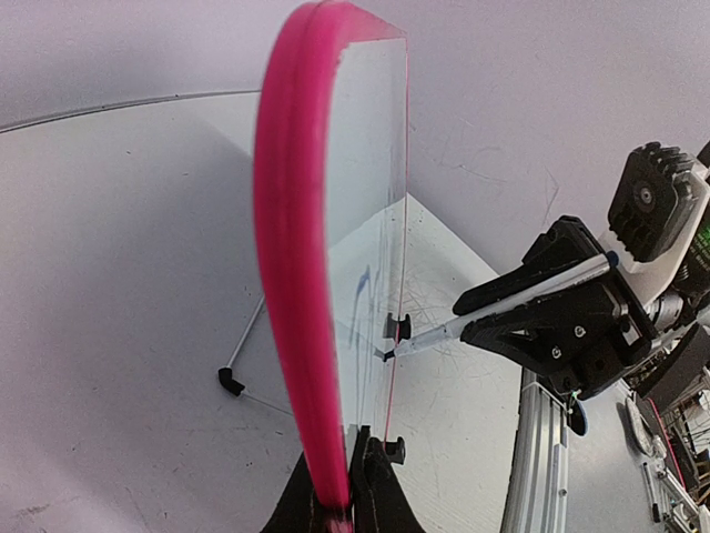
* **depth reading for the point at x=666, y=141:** 52 cm
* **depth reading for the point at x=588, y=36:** 52 cm
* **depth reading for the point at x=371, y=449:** 8 cm
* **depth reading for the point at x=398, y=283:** 52 cm
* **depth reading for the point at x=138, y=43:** 42 cm
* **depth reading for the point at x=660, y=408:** 89 cm
